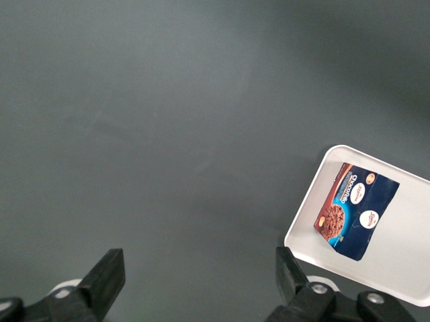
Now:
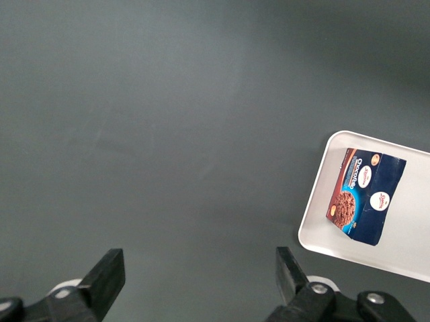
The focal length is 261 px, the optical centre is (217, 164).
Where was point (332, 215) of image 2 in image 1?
[320, 225]
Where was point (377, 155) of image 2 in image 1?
[372, 175]
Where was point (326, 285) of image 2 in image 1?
on the gripper
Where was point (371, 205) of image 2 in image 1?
[360, 222]
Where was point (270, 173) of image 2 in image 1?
[265, 177]
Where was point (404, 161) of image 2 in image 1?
[398, 183]
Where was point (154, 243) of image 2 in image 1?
[141, 232]
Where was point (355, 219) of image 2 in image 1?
[342, 233]
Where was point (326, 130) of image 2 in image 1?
[325, 142]
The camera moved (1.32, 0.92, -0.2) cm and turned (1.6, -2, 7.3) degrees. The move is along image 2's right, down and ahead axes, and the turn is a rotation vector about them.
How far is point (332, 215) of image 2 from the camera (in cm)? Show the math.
Match in image 1: (320, 225)
Lens distortion: small
Corrected for the turn = (320, 225) rotated by (-1.6, 2, -7.3) degrees = (339, 219)
Parallax in x = 339 - 332 = 7 px, too small to triangulate
Depth ≈ 52.3 cm
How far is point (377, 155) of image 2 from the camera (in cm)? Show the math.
Match in image 1: (372, 175)
Lens distortion: small
Corrected for the turn = (372, 175) rotated by (-1.6, 2, -7.3) degrees = (385, 162)
Parallax in x = 385 - 377 = 8 px, too small to triangulate
Depth ≈ 42.8 cm
